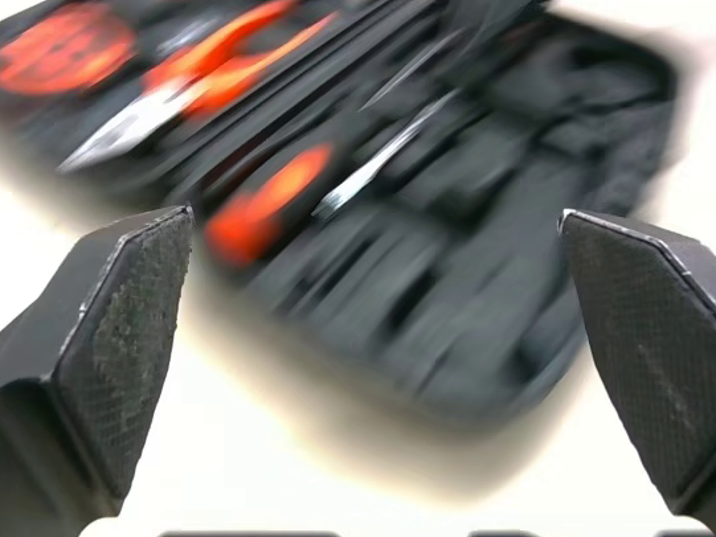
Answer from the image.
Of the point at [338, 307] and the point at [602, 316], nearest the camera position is the point at [602, 316].
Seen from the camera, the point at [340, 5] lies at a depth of 28.7 cm.
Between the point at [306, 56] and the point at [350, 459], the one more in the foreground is the point at [350, 459].
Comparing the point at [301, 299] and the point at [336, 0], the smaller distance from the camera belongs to the point at [301, 299].
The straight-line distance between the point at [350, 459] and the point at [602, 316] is 10.7 cm.
